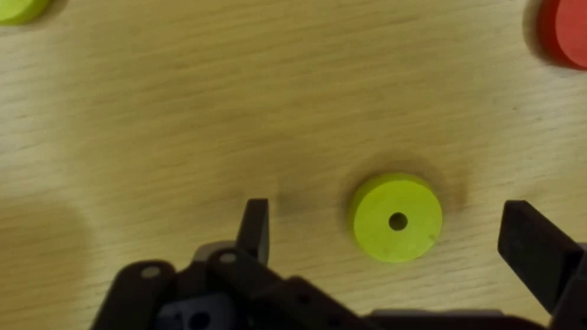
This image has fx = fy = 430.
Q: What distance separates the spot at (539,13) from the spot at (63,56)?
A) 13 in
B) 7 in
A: B
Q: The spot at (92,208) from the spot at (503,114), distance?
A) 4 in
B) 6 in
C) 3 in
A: B
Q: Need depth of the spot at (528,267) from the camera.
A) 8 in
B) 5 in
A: B
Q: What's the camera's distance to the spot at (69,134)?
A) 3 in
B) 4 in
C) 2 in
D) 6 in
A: D
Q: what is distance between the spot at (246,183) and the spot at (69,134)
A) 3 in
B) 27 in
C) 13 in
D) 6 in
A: A
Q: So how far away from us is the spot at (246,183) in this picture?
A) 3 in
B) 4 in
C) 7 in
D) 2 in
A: C
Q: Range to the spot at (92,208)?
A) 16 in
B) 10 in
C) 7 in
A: C
